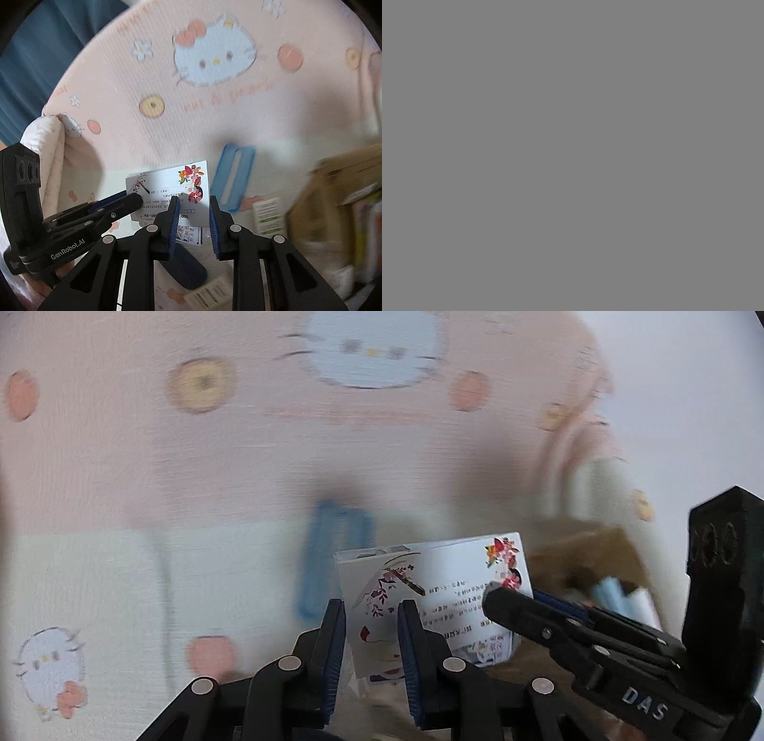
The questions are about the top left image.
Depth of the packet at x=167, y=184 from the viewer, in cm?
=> 14.6 cm
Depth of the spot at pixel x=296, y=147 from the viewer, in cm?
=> 24.7 cm
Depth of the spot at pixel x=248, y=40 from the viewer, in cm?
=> 20.7 cm
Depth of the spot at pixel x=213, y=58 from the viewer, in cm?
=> 26.5 cm
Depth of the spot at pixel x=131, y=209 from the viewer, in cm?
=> 15.3 cm
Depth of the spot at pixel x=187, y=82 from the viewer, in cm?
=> 28.9 cm
